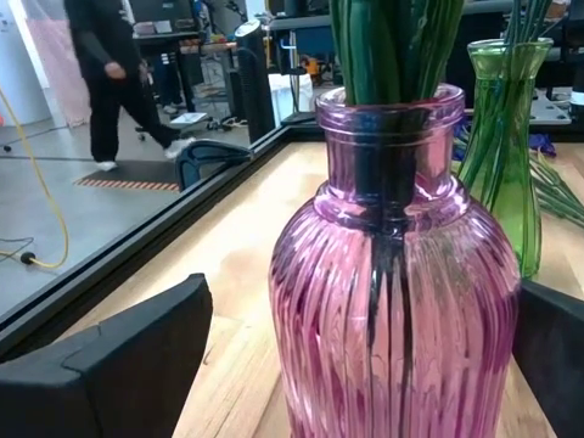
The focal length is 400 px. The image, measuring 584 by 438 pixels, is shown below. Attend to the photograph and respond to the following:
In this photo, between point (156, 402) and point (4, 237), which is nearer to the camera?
point (156, 402)

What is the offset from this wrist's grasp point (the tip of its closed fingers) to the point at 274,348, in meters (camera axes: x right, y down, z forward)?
(-0.027, 0.044, 0.085)

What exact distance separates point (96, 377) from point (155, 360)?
1.7cm

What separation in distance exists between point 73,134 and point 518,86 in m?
5.182

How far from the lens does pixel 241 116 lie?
400.7 cm

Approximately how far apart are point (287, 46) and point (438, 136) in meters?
0.838

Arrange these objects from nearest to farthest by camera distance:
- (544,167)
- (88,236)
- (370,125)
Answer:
(370,125) → (544,167) → (88,236)

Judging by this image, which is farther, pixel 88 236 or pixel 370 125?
pixel 88 236

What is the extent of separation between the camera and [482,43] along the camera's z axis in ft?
0.593

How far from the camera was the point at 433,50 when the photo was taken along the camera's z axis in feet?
0.238

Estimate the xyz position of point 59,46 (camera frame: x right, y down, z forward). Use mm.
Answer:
(-2706, -2010, 4785)

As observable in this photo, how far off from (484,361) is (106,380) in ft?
0.237

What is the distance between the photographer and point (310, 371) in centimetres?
8.8

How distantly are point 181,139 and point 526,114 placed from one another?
154.67 inches

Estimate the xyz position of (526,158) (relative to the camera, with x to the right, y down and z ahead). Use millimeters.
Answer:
(117, -30, 188)

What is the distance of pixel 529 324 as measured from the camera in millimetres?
87

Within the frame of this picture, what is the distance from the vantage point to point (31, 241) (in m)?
2.303

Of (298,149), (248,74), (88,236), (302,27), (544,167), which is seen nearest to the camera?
(544,167)

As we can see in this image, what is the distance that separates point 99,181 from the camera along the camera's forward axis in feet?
10.041

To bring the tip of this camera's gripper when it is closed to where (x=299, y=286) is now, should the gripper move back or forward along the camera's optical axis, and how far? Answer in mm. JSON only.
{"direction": "back", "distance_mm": 22}

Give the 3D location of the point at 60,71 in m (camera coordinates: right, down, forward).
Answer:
(-2.722, -1.745, 4.837)

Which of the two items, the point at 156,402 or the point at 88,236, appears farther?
the point at 88,236

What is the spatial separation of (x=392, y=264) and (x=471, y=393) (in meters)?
0.034

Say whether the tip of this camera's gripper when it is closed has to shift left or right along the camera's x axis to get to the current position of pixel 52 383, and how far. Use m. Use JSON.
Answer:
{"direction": "left", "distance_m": 0.050}

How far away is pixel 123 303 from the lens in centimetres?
24.3

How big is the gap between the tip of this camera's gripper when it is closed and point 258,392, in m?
0.090

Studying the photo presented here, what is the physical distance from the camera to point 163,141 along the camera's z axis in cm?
368.6
